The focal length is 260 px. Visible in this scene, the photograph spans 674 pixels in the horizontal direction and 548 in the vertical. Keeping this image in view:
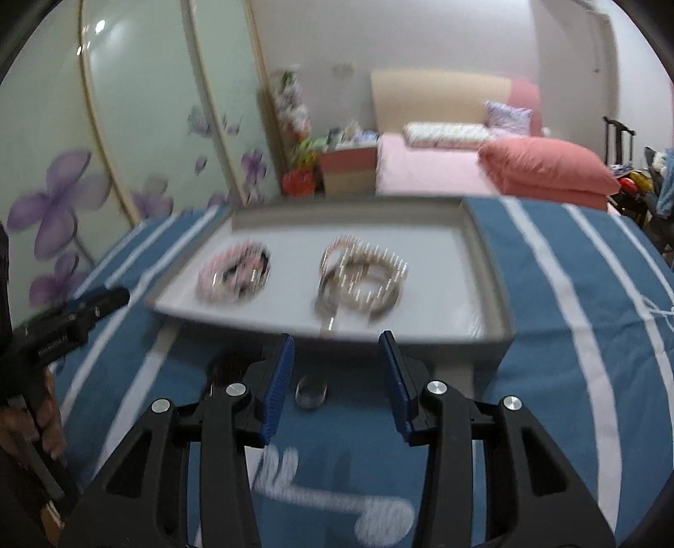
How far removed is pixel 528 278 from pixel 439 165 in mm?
1282

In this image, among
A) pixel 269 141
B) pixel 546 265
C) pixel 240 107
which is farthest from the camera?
pixel 269 141

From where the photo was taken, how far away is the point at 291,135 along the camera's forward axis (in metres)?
1.925

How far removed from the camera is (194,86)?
103.4 cm

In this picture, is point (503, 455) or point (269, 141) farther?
point (269, 141)

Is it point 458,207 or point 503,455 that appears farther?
point 458,207

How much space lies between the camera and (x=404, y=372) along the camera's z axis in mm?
84

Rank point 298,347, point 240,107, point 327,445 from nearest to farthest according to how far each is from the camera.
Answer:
point 327,445
point 298,347
point 240,107

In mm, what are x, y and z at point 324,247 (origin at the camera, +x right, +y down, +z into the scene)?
(-13, -30, 292)

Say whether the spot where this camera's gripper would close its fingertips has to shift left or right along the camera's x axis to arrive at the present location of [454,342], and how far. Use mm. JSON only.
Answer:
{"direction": "right", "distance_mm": 68}

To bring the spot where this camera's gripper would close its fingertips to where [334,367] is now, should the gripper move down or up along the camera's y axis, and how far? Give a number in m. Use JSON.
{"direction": "down", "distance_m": 0.030}

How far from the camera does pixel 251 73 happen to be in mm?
1540

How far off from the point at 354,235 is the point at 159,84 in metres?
1.360

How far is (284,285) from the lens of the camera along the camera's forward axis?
254 mm

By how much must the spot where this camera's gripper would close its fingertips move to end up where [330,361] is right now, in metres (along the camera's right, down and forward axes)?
(-0.006, 0.027, 0.051)

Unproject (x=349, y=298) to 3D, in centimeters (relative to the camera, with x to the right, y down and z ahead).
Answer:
(1.1, 2.1, 21.7)

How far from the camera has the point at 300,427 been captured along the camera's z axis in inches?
5.73

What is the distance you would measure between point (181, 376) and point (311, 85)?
2.276 m

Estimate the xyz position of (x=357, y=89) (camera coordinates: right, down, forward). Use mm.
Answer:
(164, -1487, 1725)

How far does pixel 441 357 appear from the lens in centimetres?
15.1

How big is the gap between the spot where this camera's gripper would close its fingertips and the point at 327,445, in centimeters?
6.9

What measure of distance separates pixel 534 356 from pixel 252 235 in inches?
13.75

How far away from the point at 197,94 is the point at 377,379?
1.660 m

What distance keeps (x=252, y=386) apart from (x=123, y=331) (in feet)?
0.938

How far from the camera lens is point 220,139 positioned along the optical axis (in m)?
1.338

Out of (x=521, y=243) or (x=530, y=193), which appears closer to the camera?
(x=521, y=243)

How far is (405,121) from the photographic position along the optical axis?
1.765 m
